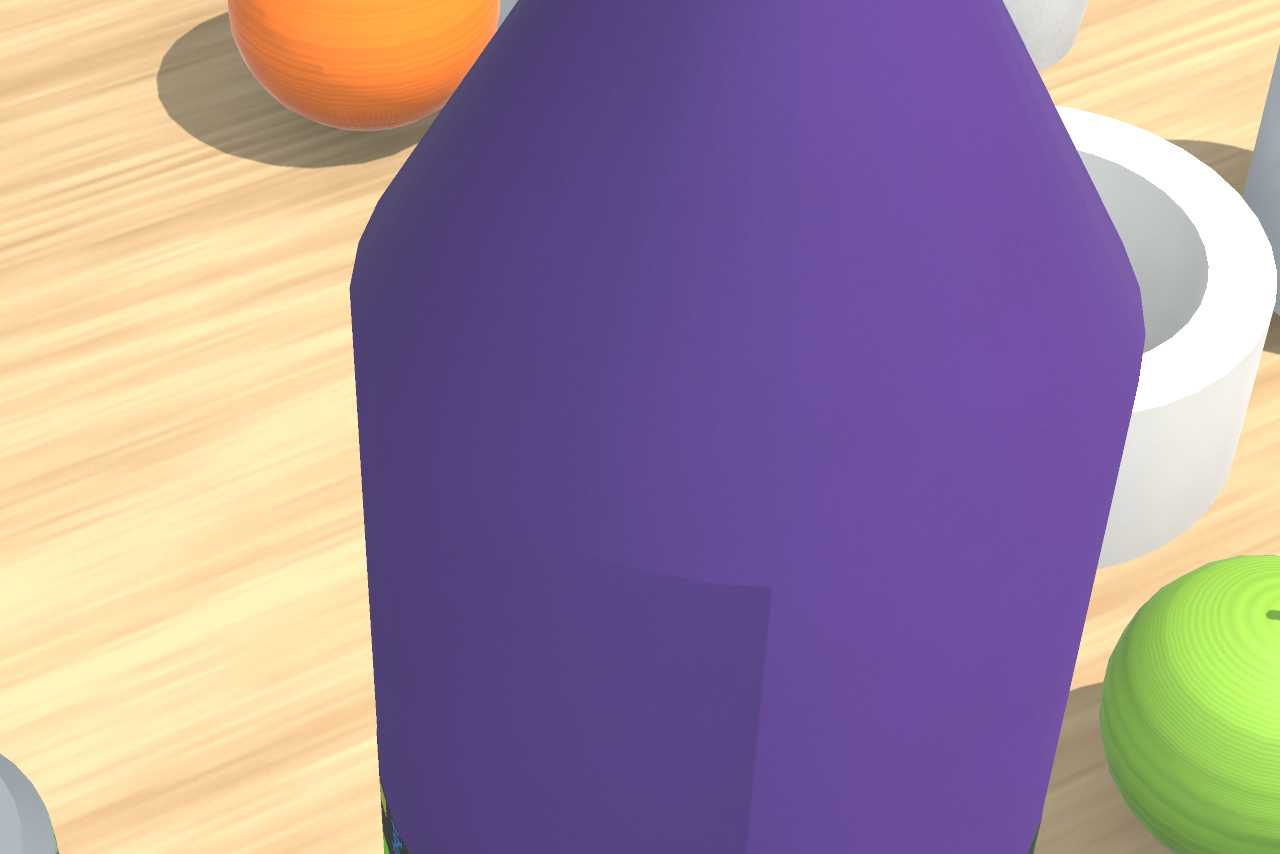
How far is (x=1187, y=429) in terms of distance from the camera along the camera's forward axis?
0.561m

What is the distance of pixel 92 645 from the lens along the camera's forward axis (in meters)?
0.559

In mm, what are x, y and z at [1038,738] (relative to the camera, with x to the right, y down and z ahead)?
(47, 37, 312)

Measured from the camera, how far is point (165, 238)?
0.651 metres

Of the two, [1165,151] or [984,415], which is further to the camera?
[1165,151]

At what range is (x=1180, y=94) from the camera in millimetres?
705

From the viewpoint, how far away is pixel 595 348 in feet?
0.857

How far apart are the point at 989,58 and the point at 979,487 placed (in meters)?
0.043

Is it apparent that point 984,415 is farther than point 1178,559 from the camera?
No

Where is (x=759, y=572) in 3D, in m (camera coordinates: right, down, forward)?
(0.012, 0.014, 0.264)

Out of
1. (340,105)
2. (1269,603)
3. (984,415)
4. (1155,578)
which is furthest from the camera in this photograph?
(340,105)

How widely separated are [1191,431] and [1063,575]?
28.4 cm

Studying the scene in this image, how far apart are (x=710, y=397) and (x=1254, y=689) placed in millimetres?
257

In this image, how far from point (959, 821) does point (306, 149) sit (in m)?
0.407

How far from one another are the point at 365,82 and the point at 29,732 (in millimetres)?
189

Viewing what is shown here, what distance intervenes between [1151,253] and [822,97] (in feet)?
1.234

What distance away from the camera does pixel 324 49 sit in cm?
64.3

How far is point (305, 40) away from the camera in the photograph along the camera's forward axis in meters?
0.643

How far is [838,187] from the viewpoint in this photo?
0.254 m

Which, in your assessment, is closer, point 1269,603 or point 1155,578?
point 1269,603

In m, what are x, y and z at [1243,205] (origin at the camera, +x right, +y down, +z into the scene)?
(0.135, -0.050, 0.598)

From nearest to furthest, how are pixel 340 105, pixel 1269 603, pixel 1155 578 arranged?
pixel 1269 603 < pixel 1155 578 < pixel 340 105

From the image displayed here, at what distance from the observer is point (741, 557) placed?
0.865 ft
